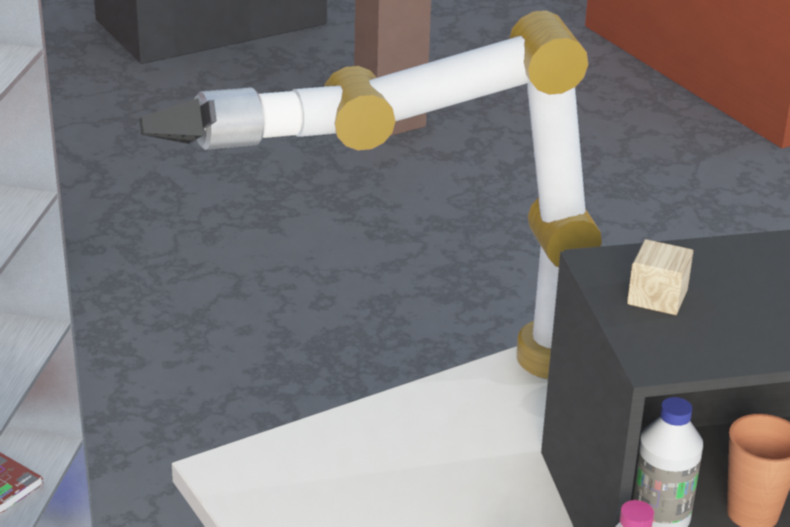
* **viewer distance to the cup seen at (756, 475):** 1.61 meters
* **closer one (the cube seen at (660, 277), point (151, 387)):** the cube seen at (660, 277)
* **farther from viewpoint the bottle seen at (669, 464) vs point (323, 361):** point (323, 361)
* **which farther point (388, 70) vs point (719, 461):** point (388, 70)
